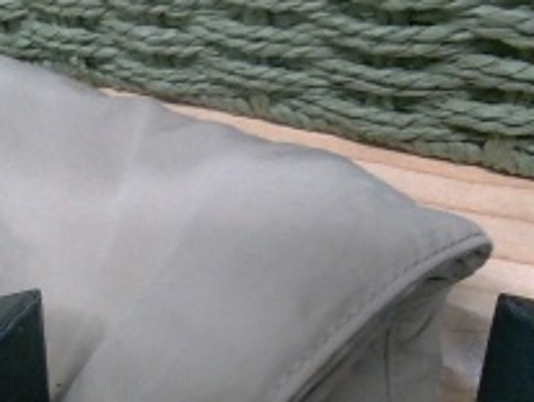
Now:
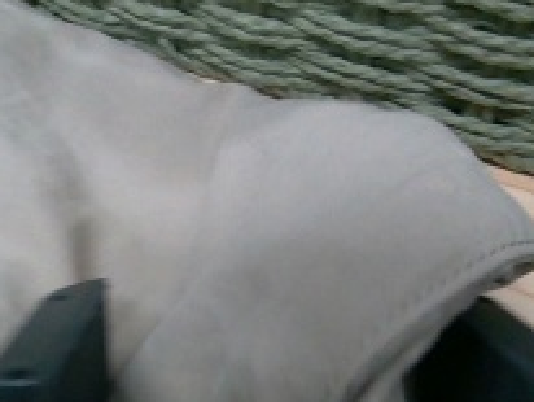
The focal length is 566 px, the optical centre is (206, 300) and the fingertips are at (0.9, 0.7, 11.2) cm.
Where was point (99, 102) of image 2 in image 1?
[8, 132]
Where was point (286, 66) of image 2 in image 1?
[191, 73]
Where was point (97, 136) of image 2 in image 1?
[8, 165]
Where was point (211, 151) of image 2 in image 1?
[125, 173]
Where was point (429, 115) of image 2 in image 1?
[331, 114]
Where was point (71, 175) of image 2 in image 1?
out of view
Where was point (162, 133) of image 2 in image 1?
[74, 159]
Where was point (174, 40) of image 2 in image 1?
[84, 58]
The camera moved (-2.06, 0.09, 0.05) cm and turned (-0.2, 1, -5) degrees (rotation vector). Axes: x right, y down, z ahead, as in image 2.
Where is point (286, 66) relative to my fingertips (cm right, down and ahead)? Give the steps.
In image 1: (191, 73)
Lens distortion: small
Corrected for the turn = (191, 73) rotated by (0.2, -1, 5) degrees = (201, 70)
Parallax in x = 201 − 286 = -85 px
Pixels from centre = 201 − 206 = -5 px
Depth = (focal length × move right − pixels from centre × move ahead) ÷ parallax = (566 × (-2.06) − (-5) × 0.05) ÷ (-85) = (-1165.96 − (-0.25)) ÷ (-85) = -1165.71 ÷ (-85) = 13.7 cm
Right of the camera = (x − centre x) × depth ÷ focal length = (286 − 206) × 13.7 ÷ 566 = 1.9 cm
Down from the camera = (y − centre y) × depth ÷ focal length = (66 − 300) × 13.7 ÷ 566 = -5.7 cm
From the fingertips = (right, down, depth) − fingertips = (1.9, -5.7, 13.7) − (0.9, 0.7, 11.2) = (1.0, -6.4, 2.5) cm
If I closed now, would that point be between the fingertips? no
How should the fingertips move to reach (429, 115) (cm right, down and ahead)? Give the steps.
In image 1: (331, 114)
Lens distortion: small
Corrected for the turn = (331, 114) rotated by (0.2, -1, 5) degrees = (337, 124)
Parallax in x = 337 − 429 = -92 px
Pixels from centre = 337 − 206 = 131 px
Depth = (focal length × move right − pixels from centre × move ahead) ÷ parallax = (566 × (-2.06) − 131 × 0.05) ÷ (-92) = (-1165.96 − 6.55) ÷ (-92) = -1172.51 ÷ (-92) = 12.7 cm
Right of the camera = (x − centre x) × depth ÷ focal length = (429 − 206) × 12.7 ÷ 566 = 5.0 cm
Down from the camera = (y − centre y) × depth ÷ focal length = (115 − 300) × 12.7 ÷ 566 = -4.2 cm
From the fingertips = (right, down, depth) − fingertips = (5.0, -4.2, 12.7) − (0.9, 0.7, 11.2) = (4.1, -4.9, 1.5) cm
If I closed now, would that point be between the fingertips? no
